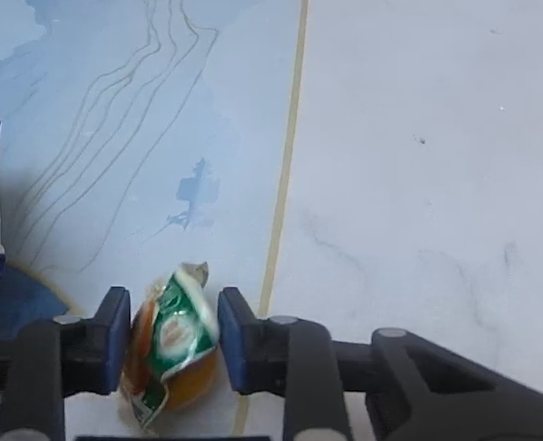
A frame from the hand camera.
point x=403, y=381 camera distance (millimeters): 79
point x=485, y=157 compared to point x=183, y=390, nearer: point x=183, y=390
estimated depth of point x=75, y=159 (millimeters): 238
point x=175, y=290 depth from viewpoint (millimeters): 134
